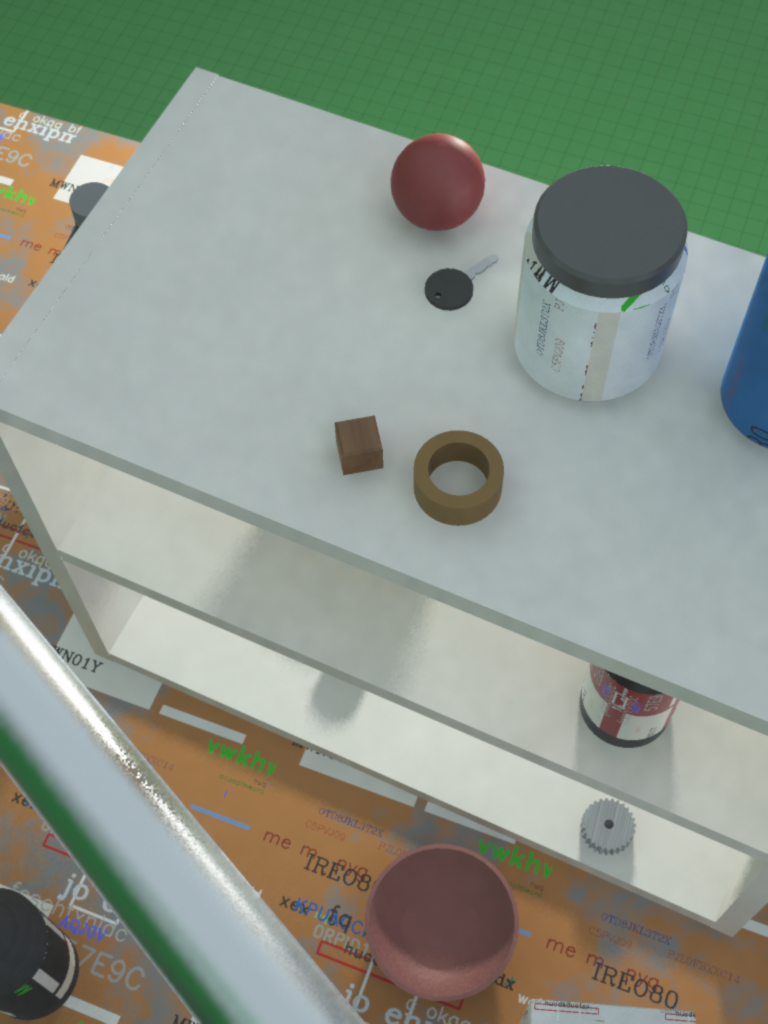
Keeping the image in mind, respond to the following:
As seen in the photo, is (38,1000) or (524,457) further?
(38,1000)

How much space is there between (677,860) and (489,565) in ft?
1.286

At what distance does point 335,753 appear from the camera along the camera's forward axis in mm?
1023

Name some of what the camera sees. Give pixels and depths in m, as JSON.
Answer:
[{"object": "gear", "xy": [611, 818], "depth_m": 0.983}, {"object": "bowl", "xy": [441, 922], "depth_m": 0.974}]

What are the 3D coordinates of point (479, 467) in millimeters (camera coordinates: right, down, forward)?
(51, -24, 726)

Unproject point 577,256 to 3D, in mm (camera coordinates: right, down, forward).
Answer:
(94, -124, 663)

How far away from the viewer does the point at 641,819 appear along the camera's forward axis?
996 millimetres

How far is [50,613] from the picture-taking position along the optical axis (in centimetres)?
110.0

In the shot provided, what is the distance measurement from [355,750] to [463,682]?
19.4cm

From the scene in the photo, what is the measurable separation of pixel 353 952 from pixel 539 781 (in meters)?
0.183

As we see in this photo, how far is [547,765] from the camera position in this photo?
2.766 feet

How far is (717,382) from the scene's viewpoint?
0.752 metres

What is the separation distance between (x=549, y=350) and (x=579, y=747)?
26.3 centimetres

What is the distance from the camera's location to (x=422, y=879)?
3.225 ft

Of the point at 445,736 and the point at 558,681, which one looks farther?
the point at 445,736

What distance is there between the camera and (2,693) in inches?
24.50

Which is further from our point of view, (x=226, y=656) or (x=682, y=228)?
(x=226, y=656)

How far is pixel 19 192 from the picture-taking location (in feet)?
4.318
